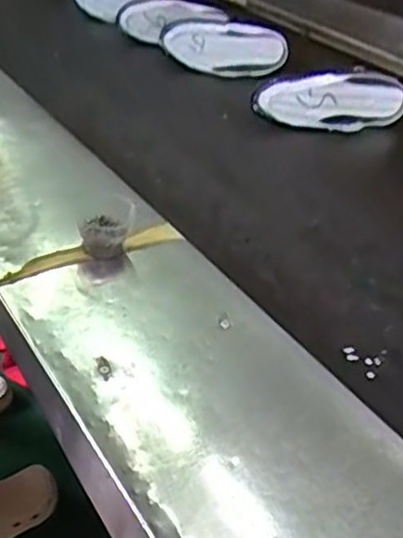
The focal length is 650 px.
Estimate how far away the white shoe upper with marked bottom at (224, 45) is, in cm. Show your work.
Opposite edges: (161, 46), (288, 50)
Actual span ≈ 23.2 cm
Apparent span = √((288 − 161)² + (50 − 46)²) = 127 px
Distance from the camera = focal length × actual span / apparent span = 650 × 23.2 / 127 = 118.7 cm
